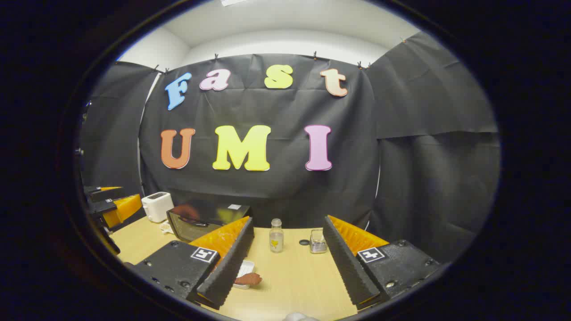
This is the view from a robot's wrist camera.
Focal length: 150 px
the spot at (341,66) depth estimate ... 80.1 cm
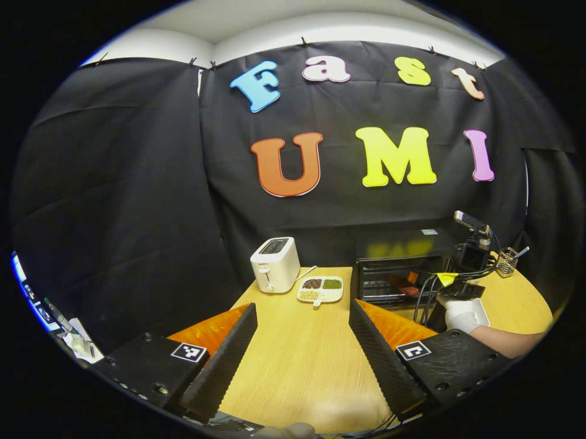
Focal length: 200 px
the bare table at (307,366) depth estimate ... 32.4 cm
